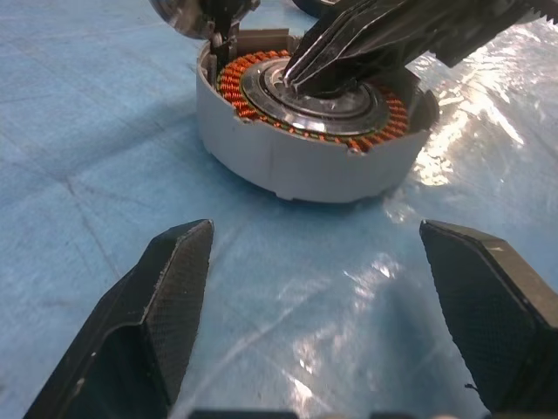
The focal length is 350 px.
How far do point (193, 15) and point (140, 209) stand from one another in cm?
7.0

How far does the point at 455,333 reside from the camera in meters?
0.088

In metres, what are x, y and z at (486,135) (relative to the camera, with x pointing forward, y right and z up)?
(0.196, 0.118, 0.043)

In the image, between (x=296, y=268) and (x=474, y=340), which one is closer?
(x=474, y=340)

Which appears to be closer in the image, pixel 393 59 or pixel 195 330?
pixel 195 330

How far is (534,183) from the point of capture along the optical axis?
0.170 m

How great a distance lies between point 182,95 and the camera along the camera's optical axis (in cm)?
16.7

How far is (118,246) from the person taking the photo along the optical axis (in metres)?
0.103

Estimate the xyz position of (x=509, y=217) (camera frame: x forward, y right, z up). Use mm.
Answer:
(147, 99, -3)

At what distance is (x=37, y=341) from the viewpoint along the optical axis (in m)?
0.081

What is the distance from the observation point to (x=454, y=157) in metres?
0.172

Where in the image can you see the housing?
[304, 132]

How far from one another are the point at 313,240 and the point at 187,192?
0.048 m

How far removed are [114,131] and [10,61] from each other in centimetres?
7.5

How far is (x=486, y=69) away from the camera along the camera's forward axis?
0.903 feet

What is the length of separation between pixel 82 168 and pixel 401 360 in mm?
122

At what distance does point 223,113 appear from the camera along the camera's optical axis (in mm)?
108

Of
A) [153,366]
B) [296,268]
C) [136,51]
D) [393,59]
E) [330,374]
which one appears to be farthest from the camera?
[136,51]
